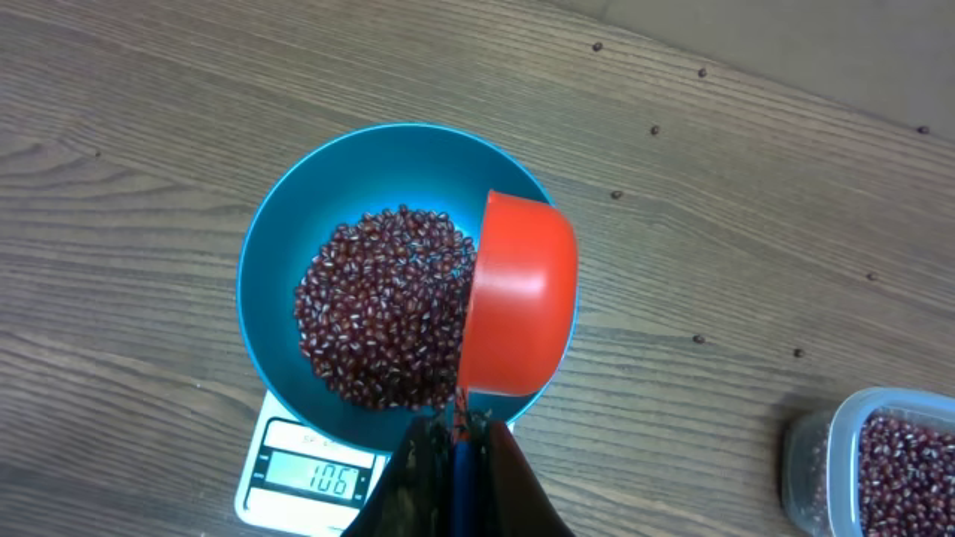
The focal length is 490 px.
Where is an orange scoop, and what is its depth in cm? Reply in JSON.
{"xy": [518, 322], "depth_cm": 12.7}
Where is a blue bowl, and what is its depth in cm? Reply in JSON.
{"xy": [420, 164], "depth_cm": 28.7}
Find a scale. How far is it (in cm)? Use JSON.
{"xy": [309, 476], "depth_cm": 28.6}
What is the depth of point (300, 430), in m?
0.287
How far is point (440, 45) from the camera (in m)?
0.392
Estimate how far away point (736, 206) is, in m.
0.396
